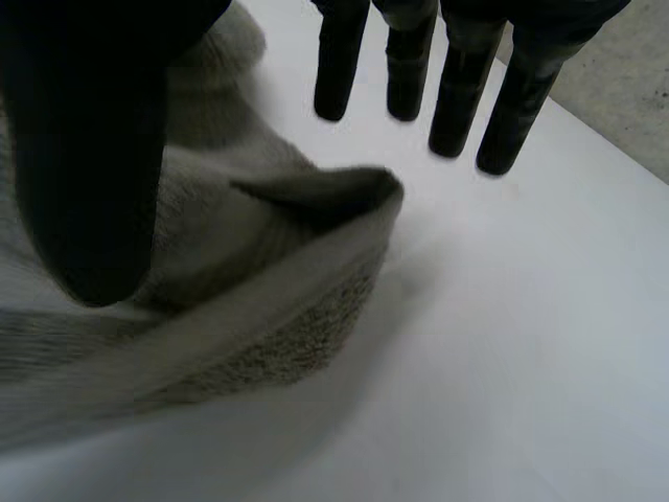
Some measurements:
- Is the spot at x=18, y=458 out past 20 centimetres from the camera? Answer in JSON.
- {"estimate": false}
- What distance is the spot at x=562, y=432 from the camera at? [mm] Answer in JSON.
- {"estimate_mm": 191}
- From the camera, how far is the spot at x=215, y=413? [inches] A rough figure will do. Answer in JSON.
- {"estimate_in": 6}
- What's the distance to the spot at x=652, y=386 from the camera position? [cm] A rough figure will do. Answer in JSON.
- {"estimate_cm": 24}
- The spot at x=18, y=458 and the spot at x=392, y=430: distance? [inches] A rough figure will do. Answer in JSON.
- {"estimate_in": 5}
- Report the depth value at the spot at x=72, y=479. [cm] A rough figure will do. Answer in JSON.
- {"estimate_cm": 12}
